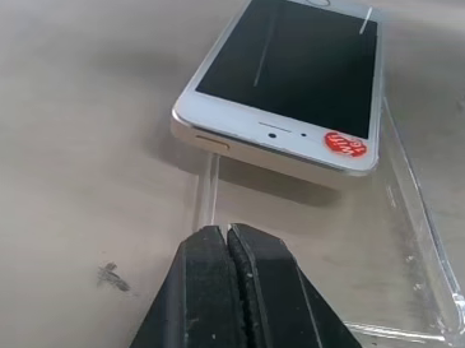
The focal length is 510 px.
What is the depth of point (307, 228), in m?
0.125
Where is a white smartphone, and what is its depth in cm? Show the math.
Position in the image: (284, 94)
Opposite edges: (207, 57), (381, 105)
Apparent span = sqrt((381 - 207)**2 + (105 - 57)**2) = 180 px
Actual span ~ 5.6 cm
Distance from the camera = focal length * actual span / apparent span = 510 * 5.6 / 180 = 15.9 cm
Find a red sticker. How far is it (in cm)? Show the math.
Position in the image: (344, 145)
Opposite edges: (324, 137), (364, 153)
Apparent span = sqrt((364 - 324)**2 + (153 - 137)**2) = 43 px
Actual span ~ 1.1 cm
Distance from the camera = focal length * actual span / apparent span = 510 * 1.1 / 43 = 13.0 cm
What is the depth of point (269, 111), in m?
0.139
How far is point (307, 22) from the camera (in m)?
0.196
